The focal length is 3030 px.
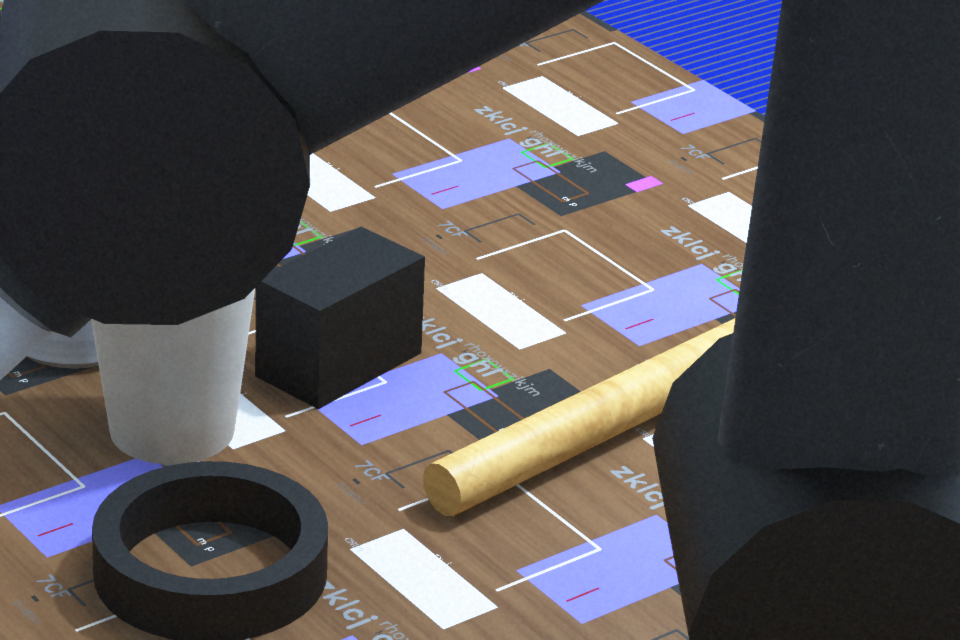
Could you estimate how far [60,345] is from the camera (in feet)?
4.608

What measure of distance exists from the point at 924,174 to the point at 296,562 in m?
0.442

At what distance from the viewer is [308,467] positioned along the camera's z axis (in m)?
1.354

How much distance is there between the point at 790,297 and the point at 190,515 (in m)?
0.457

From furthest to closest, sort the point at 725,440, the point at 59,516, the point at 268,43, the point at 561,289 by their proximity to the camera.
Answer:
1. the point at 561,289
2. the point at 59,516
3. the point at 725,440
4. the point at 268,43

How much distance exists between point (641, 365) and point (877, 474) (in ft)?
1.514

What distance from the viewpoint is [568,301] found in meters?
1.491

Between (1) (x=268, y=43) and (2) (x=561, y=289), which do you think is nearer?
(1) (x=268, y=43)

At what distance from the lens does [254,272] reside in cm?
94.4

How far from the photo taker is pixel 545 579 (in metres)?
1.288

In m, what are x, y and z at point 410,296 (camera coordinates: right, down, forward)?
(-0.033, -0.011, 1.419)

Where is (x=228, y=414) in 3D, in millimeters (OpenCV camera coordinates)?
(-112, 42, 1354)

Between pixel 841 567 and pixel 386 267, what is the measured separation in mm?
505

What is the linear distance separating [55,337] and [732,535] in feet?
1.781

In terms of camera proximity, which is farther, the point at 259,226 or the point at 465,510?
the point at 465,510

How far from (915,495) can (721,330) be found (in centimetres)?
49.6

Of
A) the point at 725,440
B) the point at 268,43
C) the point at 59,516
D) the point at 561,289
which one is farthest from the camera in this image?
the point at 561,289

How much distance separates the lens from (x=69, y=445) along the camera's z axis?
1.361m

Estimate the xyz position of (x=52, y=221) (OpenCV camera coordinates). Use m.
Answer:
(-0.131, -0.030, 0.931)

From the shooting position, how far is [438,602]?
1270 mm

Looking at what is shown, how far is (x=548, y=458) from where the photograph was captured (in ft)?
4.409

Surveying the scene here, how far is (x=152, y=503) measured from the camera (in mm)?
1296
